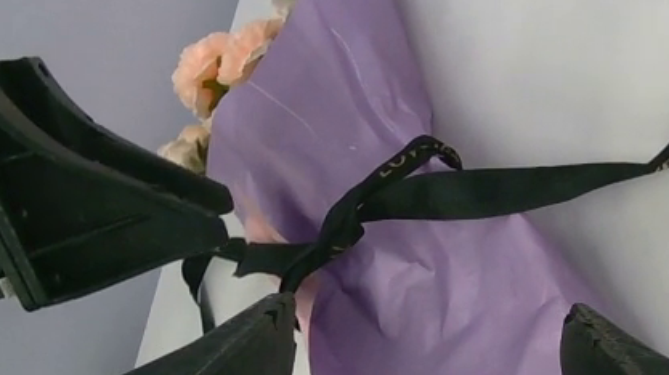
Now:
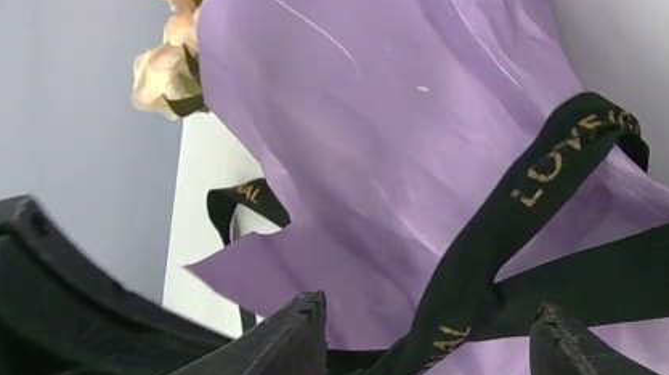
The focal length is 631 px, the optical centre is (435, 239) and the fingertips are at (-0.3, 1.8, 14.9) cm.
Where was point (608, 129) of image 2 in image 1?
[432, 149]
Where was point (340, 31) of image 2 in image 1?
[306, 115]
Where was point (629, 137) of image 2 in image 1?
[445, 154]
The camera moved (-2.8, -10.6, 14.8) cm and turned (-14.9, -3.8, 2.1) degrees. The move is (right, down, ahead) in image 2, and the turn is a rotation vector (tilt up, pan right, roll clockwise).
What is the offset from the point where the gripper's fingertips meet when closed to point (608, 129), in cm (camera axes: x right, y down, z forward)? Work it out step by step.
Match in image 1: (432, 149)
Lens distortion: small
Without the rotation = (432, 149) rotated by (14.9, 3.8, -2.1) degrees = (469, -30)
Disparity in y = -30 − 129 = -159 px
Pixels from centre = -30 − 239 = -269 px
Depth = (focal length × move down − pixels from centre × move ahead) / disparity = (631 × (-10.6) − (-269) × 14.8) / (-159) = (-6688.6 − (-3981.2)) / (-159) = -2707.4 / (-159) = 17.0 cm
Right of the camera = (x − centre x) × depth / focal length = (608 − 435) × 17.0 / 631 = 4.7 cm
Down from the camera = (y − centre y) × depth / focal length = (129 − 239) × 17.0 / 631 = -3.0 cm
Offset = (right, down, depth) − fingertips = (4.7, -3.0, 17.0) − (-0.3, 1.8, 14.9) = (5.0, -4.8, 2.1) cm
Would closing now pinch that exact spot? no
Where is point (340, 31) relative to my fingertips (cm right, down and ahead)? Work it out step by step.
Match in image 1: (306, 115)
Lens distortion: small
Without the rotation = (306, 115) rotated by (14.9, 3.8, -2.1) degrees = (332, -62)
Disparity in y = -62 − 31 = -93 px
Pixels from centre = -62 − 239 = -301 px
Depth = (focal length × move down − pixels from centre × move ahead) / disparity = (631 × (-10.6) − (-301) × 14.8) / (-93) = (-6688.6 − (-4454.8)) / (-93) = -2233.8 / (-93) = 24.0 cm
Right of the camera = (x − centre x) × depth / focal length = (340 − 435) × 24.0 / 631 = -3.6 cm
Down from the camera = (y − centre y) × depth / focal length = (31 − 239) × 24.0 / 631 = -7.9 cm
Offset = (right, down, depth) − fingertips = (-3.6, -7.9, 24.0) − (-0.3, 1.8, 14.9) = (-3.3, -9.7, 9.1) cm
Would closing now pinch that exact spot? no
